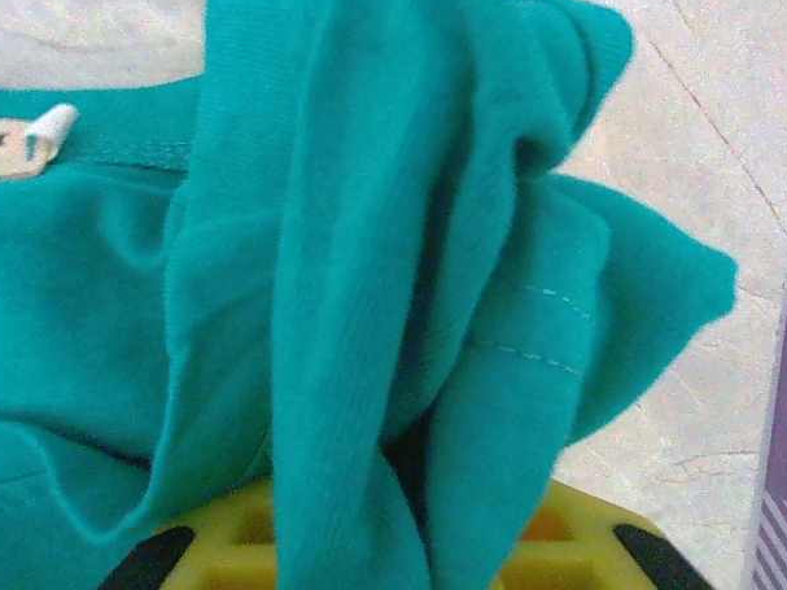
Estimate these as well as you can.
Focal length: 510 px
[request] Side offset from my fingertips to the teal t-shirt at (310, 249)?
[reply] My estimate is 0.011 meters left.
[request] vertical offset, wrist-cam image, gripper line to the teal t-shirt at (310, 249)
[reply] 0.050 meters up relative to the gripper axis.
